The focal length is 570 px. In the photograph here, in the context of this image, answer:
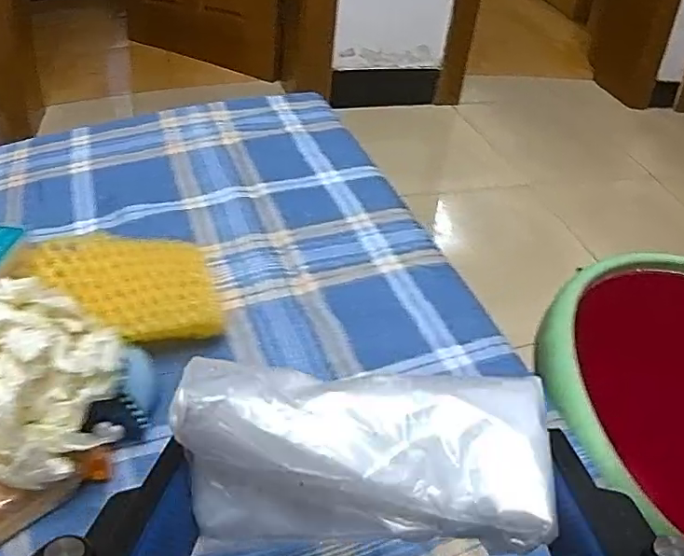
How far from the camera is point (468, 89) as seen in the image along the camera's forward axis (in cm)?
191.2

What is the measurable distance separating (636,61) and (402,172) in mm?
1265

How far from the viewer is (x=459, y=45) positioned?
1662mm

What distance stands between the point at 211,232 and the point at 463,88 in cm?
180.7

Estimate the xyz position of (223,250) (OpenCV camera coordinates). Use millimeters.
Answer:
(-63, -15, 302)

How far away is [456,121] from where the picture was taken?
1.705 metres

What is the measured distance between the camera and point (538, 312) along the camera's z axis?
110.8 centimetres

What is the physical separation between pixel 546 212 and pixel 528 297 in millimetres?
346

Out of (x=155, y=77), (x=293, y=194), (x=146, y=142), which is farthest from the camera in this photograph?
(x=155, y=77)

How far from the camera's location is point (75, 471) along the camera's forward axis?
0.186 metres

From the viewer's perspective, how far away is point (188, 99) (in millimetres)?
1703

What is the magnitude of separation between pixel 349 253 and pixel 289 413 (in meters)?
0.217

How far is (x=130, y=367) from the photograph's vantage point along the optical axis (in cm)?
21.8

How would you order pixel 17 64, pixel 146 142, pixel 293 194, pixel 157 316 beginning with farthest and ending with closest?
pixel 17 64 → pixel 146 142 → pixel 293 194 → pixel 157 316

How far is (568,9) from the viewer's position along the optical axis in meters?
3.033

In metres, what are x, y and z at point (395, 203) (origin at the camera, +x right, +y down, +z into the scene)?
(0.032, -0.044, 0.341)

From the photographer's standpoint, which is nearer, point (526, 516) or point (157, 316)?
point (526, 516)

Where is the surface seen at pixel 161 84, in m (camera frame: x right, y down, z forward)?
(-0.613, -0.650, 1.793)

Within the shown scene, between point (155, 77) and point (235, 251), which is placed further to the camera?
point (155, 77)

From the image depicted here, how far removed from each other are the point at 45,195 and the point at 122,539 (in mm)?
312

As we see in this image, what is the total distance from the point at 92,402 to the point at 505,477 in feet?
0.485

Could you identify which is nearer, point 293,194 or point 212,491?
point 212,491

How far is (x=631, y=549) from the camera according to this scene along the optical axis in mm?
71
